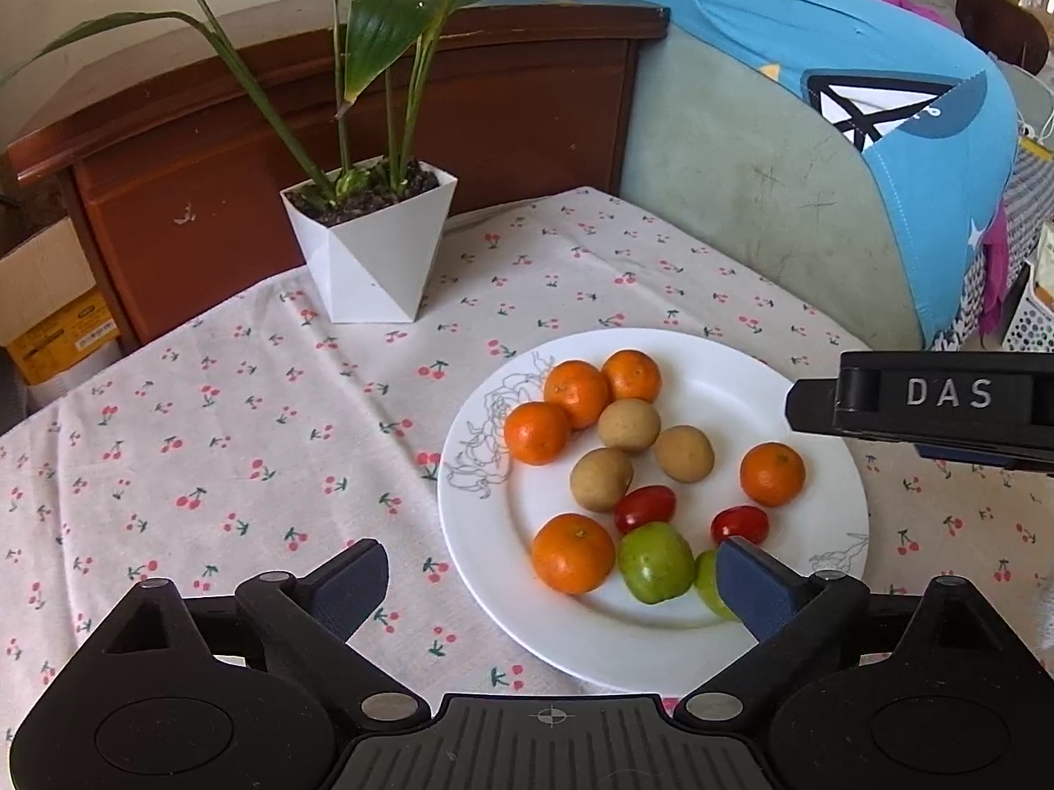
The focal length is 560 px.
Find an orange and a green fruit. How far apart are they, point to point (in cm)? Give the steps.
Orange: pixel (571, 550), depth ≈ 20.6 cm
Green fruit: pixel (657, 564), depth ≈ 20.3 cm
Difference in the image plane ≈ 3.3 cm
Depth difference = 20.6 − 20.3 = 0.3 cm
Distance = √(difference in the image plane² + depth difference²) = √(3.3² + 0.3²) = 3.3 cm
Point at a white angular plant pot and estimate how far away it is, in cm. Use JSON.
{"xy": [368, 265], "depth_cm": 29.3}
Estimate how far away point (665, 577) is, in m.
0.202
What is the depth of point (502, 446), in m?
0.263
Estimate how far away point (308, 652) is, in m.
0.070
